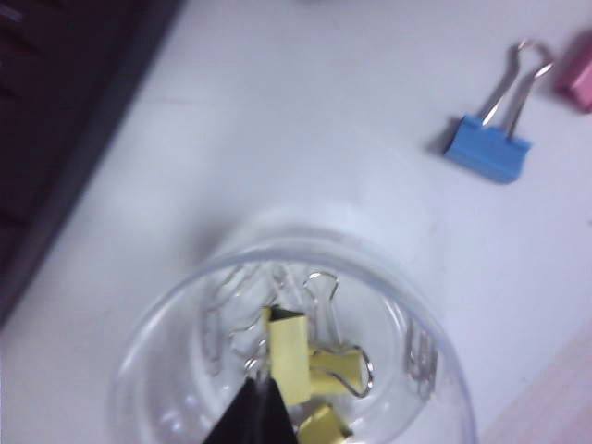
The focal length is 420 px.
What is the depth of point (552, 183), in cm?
15.3
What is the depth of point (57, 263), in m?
0.187
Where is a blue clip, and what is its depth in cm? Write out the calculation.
Location: (490, 150)
Edges: (477, 172), (541, 44)
Apparent size = √((541 − 477)² + (172 − 44)²) = 143 px
Physical size ≈ 5.0 cm
Distance from the camera = focal length × physical size ÷ apparent size = 420 × 5.0 ÷ 143 = 14.7 cm
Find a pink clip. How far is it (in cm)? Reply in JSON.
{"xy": [574, 83], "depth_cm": 13.9}
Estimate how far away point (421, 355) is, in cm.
16.6
